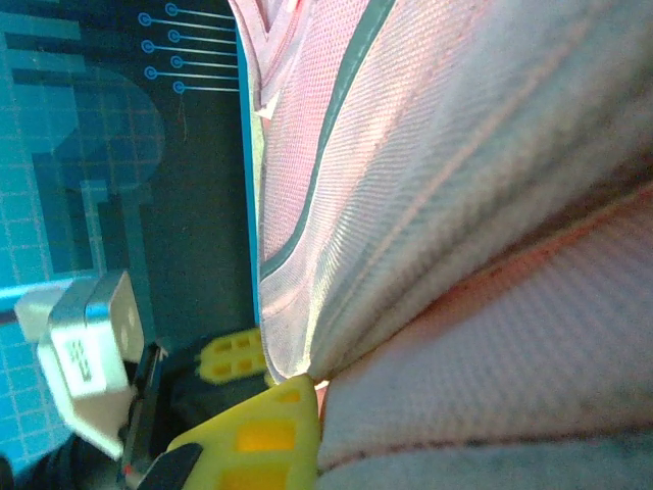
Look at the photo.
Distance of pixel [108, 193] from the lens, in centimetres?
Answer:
60.5 centimetres
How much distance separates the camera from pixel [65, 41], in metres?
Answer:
0.544 metres
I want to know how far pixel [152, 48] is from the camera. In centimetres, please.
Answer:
59.4 centimetres
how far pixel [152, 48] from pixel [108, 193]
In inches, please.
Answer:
9.0 inches
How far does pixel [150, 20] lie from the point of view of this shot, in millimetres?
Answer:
586 millimetres
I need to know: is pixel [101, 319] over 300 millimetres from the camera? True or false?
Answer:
false
